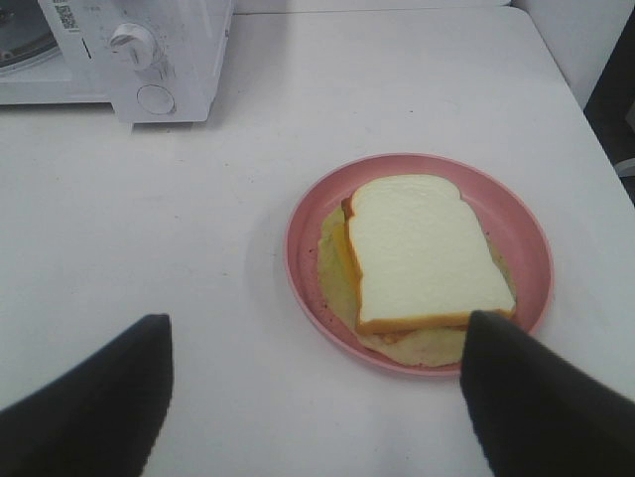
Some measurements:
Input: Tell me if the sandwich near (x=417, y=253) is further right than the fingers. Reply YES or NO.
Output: YES.
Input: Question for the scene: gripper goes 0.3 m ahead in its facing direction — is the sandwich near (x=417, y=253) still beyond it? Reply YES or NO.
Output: NO.
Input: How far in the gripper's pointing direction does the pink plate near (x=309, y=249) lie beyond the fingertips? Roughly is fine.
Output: 0.28 m from the fingertips.
